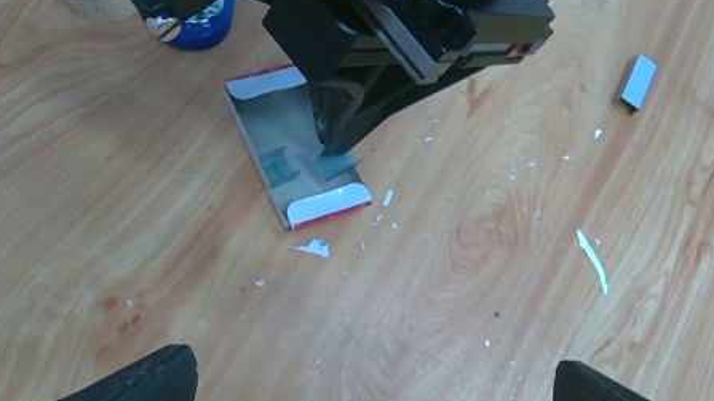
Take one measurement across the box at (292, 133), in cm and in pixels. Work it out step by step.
Actual span ≈ 6.9 cm
Edge pixels: (265, 73), (328, 214)
Span in the image = √((328 - 265)² + (214 - 73)²) = 154 px
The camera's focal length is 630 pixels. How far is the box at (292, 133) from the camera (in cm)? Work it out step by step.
Distance from the camera = focal length · actual span / span in the image = 630 · 6.9 / 154 = 28.2 cm
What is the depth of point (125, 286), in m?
0.242
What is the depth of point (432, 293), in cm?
27.8
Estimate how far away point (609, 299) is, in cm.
30.2
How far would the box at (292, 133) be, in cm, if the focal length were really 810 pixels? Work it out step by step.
Distance from the camera = focal length · actual span / span in the image = 810 · 6.9 / 154 = 36.3 cm
